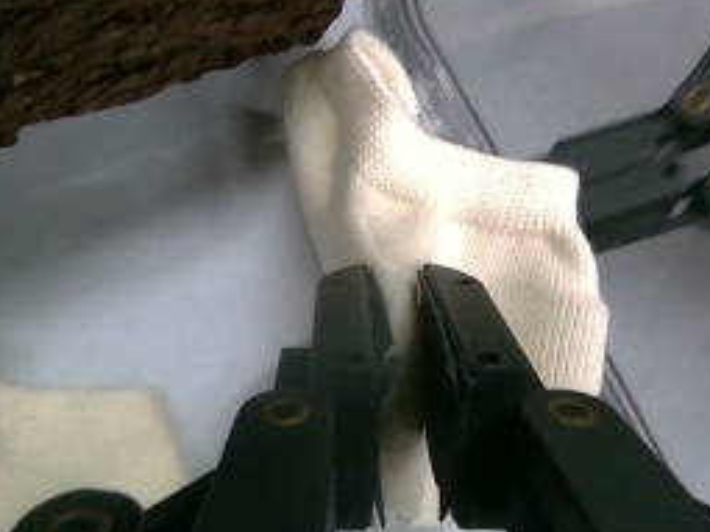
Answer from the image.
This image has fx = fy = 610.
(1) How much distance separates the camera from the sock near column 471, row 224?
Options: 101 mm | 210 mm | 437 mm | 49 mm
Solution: 101 mm
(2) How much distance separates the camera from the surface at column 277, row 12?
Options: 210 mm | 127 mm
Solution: 127 mm
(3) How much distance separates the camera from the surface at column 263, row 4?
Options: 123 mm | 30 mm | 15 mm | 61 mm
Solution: 123 mm
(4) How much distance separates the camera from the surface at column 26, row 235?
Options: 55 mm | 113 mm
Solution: 113 mm
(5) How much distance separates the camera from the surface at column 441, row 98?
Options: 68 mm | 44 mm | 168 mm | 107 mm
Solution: 168 mm
